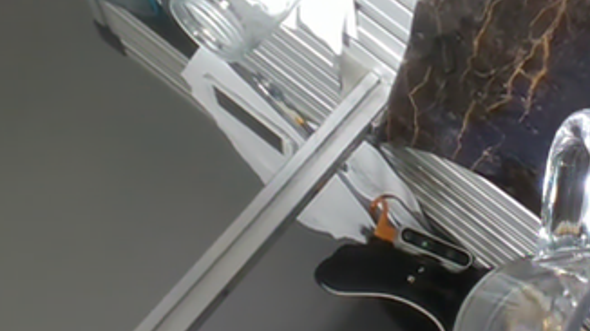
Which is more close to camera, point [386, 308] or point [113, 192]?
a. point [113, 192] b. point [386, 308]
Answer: b
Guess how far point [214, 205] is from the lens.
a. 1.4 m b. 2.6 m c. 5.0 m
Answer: a
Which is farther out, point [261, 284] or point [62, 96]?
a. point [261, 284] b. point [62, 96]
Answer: b
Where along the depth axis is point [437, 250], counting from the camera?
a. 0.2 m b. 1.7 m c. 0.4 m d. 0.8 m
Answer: d
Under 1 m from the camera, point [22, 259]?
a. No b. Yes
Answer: a
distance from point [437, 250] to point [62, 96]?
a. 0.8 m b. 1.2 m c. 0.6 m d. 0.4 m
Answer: a
